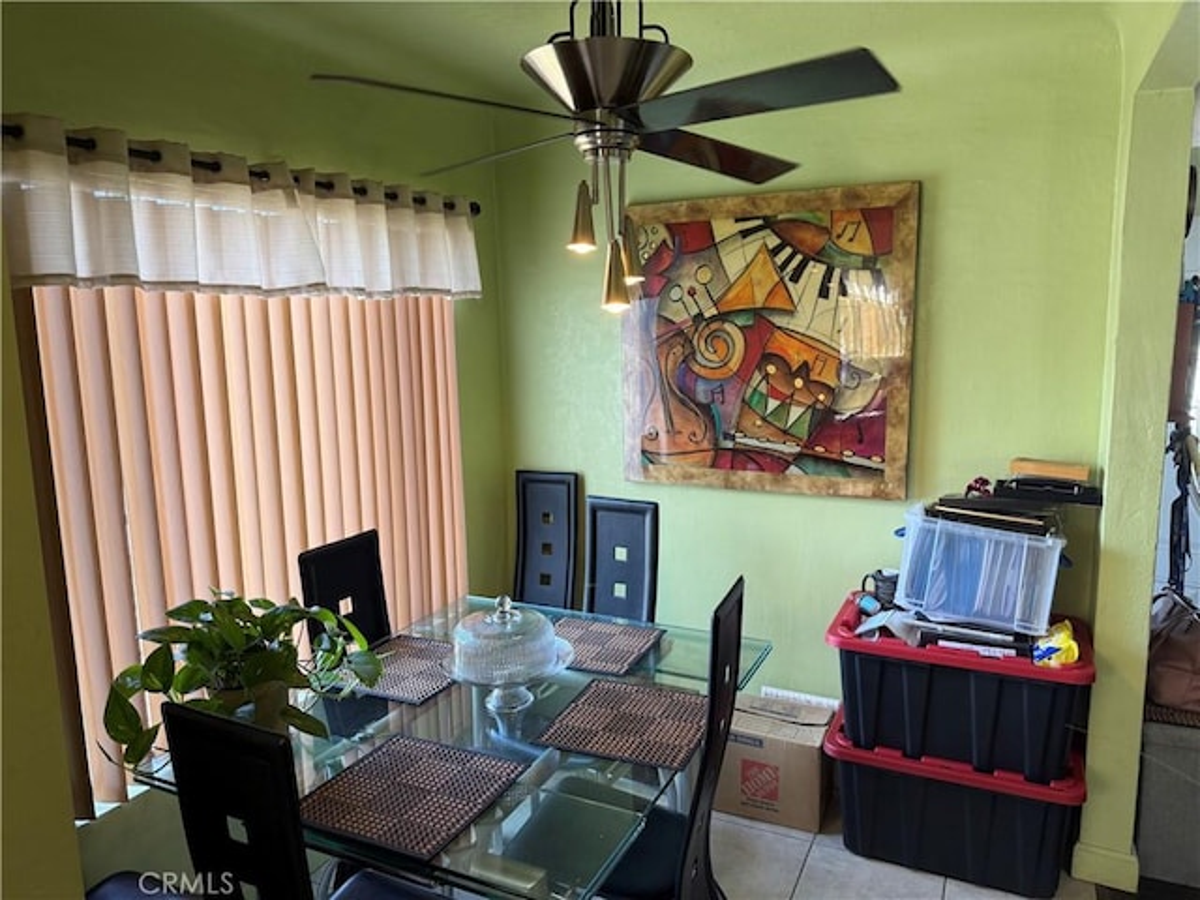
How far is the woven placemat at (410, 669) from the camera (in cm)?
224.4
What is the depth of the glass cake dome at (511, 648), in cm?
207.0
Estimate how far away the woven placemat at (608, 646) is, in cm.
242.0
